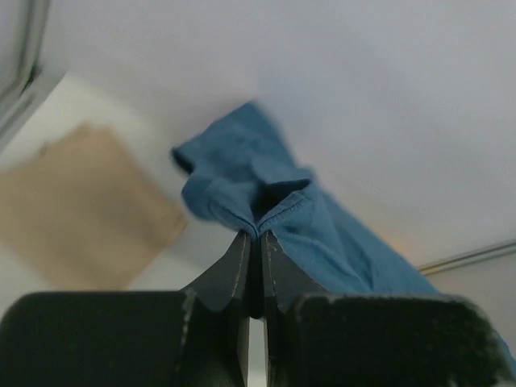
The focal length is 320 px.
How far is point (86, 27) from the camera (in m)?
0.531
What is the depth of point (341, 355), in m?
0.030
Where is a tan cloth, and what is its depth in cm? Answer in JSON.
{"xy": [83, 215], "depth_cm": 50.1}
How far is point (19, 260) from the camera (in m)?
0.437
